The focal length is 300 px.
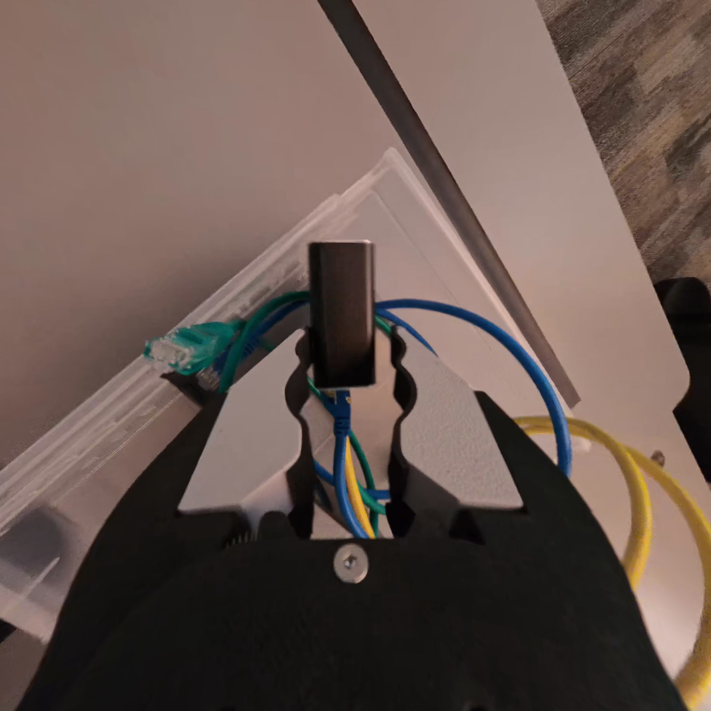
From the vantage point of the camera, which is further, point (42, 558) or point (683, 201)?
point (683, 201)

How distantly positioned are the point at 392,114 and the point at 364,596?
0.29m

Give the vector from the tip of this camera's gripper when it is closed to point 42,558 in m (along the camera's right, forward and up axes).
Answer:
(-0.179, 0.018, -0.129)

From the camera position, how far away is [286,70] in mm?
208

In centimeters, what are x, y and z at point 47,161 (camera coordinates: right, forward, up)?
(-18.2, 17.6, 11.4)

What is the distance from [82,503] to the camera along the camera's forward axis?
0.652 ft

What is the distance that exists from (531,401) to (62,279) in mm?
394

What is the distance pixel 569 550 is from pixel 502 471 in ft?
0.06

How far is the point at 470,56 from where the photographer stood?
0.807 ft

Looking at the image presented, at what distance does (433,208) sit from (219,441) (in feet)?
0.81

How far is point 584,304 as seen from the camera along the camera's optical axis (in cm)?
31.4

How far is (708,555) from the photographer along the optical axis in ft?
0.34

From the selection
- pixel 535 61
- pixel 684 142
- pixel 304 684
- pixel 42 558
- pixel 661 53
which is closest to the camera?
pixel 304 684

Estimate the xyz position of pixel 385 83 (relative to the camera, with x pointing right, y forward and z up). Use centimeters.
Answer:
(2.3, 22.9, 20.8)

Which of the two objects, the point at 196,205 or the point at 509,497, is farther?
the point at 196,205

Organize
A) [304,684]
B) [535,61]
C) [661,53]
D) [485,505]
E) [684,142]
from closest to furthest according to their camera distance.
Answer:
1. [304,684]
2. [485,505]
3. [535,61]
4. [661,53]
5. [684,142]

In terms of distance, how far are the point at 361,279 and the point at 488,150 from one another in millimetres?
231

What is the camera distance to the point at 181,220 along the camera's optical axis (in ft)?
0.66

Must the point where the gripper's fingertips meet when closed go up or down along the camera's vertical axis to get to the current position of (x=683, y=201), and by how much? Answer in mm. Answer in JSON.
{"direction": "up", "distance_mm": 698}

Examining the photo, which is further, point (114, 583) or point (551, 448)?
point (551, 448)

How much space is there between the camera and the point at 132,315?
7.76 inches

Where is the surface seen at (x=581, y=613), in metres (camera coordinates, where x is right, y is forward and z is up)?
(0.036, 0.047, -0.041)

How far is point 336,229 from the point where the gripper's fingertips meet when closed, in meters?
0.10

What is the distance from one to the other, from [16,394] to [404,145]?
12.53 inches

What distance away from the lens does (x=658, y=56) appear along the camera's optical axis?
1244mm

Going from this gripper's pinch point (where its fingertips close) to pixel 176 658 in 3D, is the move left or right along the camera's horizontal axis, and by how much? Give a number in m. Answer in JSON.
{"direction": "left", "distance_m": 0.023}

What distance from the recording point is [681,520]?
0.45 metres
